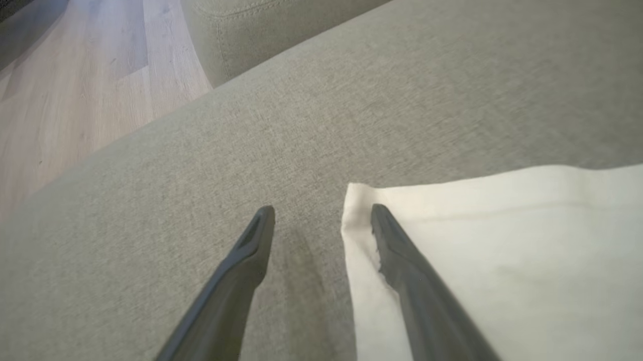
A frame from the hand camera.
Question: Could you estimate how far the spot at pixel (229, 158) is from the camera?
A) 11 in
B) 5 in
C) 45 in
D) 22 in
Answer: B

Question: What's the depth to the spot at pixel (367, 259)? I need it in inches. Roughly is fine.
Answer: 4 in

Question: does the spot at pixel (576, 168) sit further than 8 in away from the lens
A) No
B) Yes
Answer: A

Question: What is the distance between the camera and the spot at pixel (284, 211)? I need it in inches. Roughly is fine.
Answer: 4 in

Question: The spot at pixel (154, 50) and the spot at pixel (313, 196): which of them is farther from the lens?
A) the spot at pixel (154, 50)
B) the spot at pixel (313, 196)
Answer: A

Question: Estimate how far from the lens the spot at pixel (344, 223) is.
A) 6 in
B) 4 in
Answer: B

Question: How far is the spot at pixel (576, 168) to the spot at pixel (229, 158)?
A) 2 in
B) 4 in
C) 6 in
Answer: C

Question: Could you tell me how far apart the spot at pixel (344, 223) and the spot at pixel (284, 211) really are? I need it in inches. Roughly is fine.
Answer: 1 in

